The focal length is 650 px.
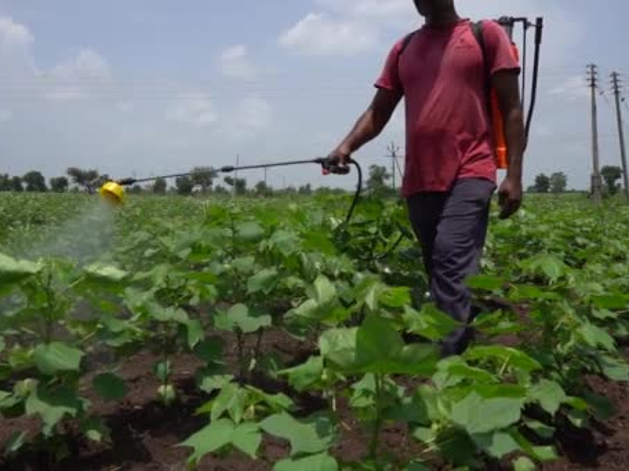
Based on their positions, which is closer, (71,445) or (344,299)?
(71,445)

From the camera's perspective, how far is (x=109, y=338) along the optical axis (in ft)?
7.57

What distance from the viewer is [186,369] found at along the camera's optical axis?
345 cm

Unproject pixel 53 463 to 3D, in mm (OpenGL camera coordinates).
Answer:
(-952, -832, -2395)

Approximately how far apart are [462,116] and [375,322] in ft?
6.10

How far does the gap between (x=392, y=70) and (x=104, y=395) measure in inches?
82.5

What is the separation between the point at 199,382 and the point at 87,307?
1.31m

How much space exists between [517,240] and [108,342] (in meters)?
4.18

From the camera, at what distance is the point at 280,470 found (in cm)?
137

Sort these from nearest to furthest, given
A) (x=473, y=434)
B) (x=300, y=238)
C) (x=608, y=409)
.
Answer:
(x=473, y=434)
(x=608, y=409)
(x=300, y=238)

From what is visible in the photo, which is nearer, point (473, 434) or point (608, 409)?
point (473, 434)

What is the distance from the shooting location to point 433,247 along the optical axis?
2990 mm

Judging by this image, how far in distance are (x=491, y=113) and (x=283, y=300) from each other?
5.21ft

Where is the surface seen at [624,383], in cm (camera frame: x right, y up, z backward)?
(164, -78, -345)

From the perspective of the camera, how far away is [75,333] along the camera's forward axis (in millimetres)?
2498

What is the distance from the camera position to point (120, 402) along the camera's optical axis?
9.77 ft

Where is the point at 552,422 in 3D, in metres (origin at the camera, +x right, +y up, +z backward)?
(0.98, -0.77, -2.69)

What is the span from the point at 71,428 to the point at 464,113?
6.77ft

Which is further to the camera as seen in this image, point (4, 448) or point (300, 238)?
point (300, 238)

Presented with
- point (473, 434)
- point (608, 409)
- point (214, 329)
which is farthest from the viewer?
point (214, 329)

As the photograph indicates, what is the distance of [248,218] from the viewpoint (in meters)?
3.28

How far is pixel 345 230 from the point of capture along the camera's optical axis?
3.65 meters

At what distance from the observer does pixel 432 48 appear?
2.98 meters
